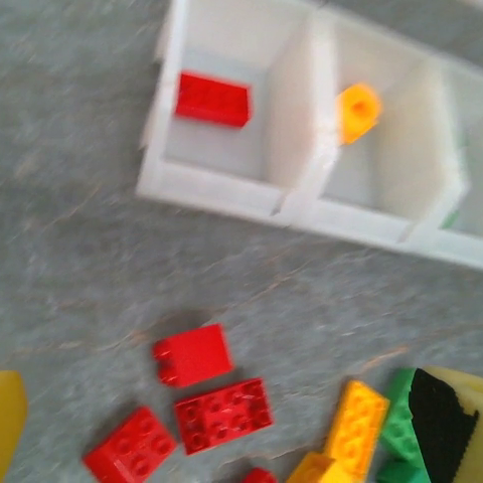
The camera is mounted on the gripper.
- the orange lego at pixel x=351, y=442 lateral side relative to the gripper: right
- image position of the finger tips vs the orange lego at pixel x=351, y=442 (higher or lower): higher
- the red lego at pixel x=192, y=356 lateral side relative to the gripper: left
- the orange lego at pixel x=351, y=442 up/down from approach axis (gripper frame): down 19 cm
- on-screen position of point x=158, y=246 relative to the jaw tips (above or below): above
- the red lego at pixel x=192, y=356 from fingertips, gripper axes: left 1 cm, down 10 cm, forward 12 cm
